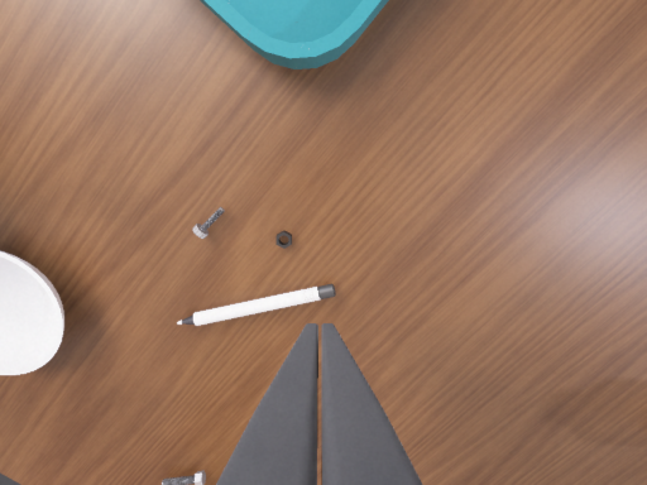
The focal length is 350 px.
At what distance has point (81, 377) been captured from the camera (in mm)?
258

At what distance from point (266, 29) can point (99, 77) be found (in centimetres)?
10.0

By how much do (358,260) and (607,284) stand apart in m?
0.169

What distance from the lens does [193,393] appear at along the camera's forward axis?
0.262 metres

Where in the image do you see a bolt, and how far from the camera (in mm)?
[204, 227], 220 mm

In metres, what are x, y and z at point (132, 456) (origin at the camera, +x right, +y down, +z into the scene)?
(-0.150, 0.168, 0.278)

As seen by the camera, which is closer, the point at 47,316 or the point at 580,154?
the point at 580,154

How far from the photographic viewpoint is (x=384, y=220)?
0.225 metres

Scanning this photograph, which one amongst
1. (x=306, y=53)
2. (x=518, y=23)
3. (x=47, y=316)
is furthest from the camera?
(x=47, y=316)

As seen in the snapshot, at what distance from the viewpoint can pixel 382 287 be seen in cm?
23.8

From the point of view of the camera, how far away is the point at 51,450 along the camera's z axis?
27.6cm

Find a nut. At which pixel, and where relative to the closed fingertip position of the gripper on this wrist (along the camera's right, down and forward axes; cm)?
[283, 244], offset (-2.4, -3.3, 11.0)

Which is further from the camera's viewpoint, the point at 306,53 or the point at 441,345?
the point at 441,345

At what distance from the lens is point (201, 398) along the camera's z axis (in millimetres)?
263

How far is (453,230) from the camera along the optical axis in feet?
0.746

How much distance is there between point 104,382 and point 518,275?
302 millimetres

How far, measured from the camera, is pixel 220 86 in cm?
20.3

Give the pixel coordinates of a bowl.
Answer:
(27,317)

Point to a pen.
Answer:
(260, 305)

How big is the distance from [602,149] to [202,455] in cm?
35.0

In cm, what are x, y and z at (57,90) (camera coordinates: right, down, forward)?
(-15.3, -8.8, 20.4)
